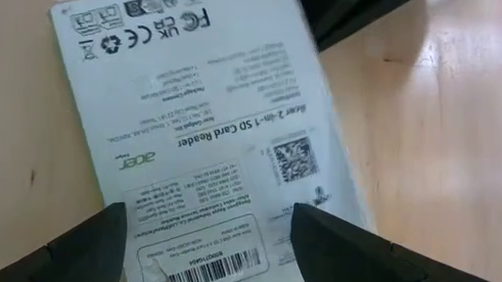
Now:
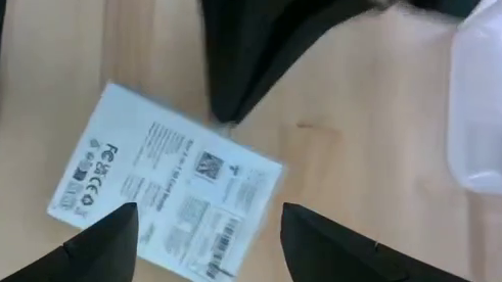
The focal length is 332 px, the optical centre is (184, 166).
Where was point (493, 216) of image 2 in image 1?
out of view
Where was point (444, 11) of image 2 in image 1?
moved
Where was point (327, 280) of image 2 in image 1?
on the gripper
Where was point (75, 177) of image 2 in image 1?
moved
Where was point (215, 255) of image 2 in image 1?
hidden
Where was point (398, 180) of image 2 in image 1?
[495, 130]
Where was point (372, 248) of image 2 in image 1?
on the gripper
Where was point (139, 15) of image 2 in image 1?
out of view
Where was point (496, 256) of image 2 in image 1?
out of view
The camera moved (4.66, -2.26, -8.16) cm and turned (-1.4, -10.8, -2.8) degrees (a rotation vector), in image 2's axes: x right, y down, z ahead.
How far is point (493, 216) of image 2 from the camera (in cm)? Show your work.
Match in image 1: out of view, so can't triangulate
Estimated depth ~ 21.7 cm
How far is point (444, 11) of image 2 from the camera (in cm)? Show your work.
Match in image 1: it moved, so can't triangulate
Estimated depth ~ 11.3 cm
